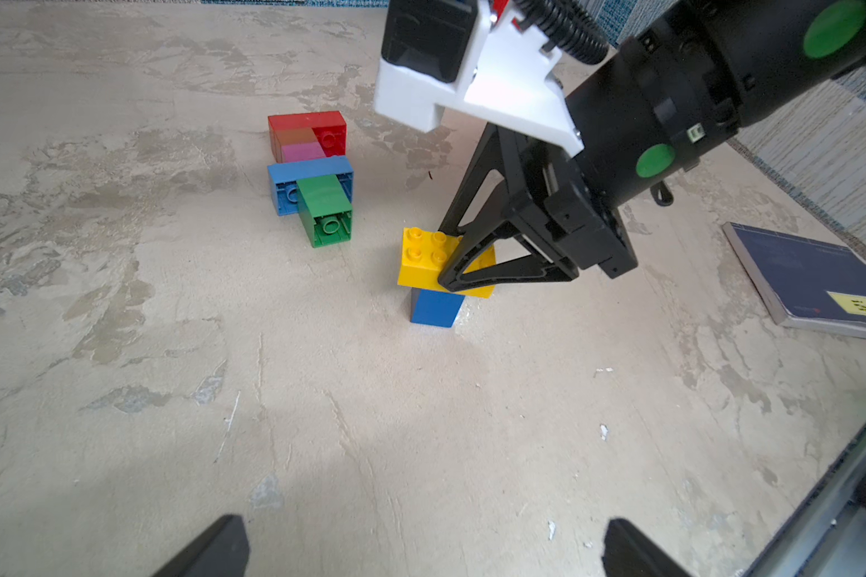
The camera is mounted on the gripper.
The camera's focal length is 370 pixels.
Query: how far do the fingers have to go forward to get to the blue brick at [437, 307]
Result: 178 mm
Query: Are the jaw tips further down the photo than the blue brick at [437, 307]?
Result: yes
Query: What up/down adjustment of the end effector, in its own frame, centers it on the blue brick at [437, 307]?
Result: down by 22 mm
